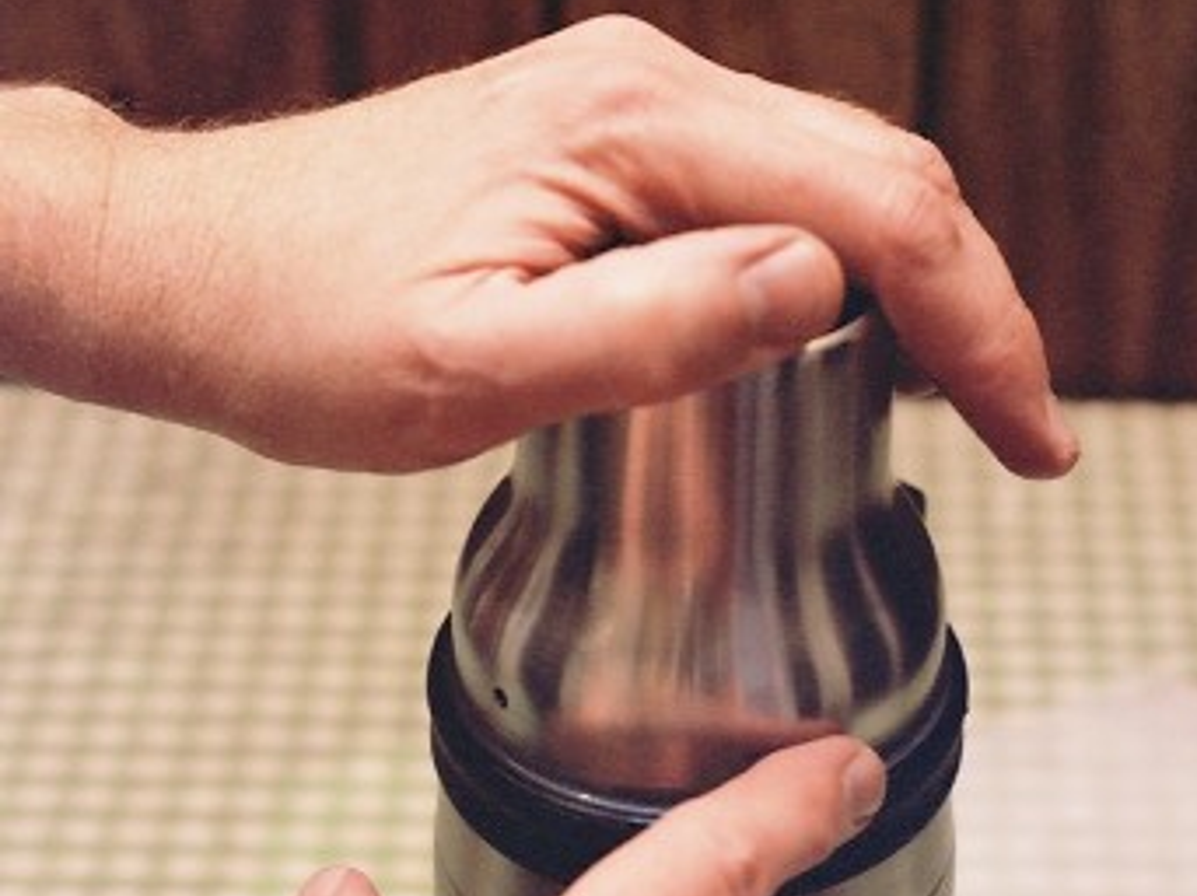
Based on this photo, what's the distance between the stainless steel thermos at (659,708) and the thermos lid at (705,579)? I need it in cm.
2.2
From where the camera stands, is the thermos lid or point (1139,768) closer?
thermos lid
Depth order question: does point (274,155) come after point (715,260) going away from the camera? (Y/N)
Y.
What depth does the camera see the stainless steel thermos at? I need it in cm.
60.5
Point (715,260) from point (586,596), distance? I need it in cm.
6.4
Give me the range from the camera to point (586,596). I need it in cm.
60.6
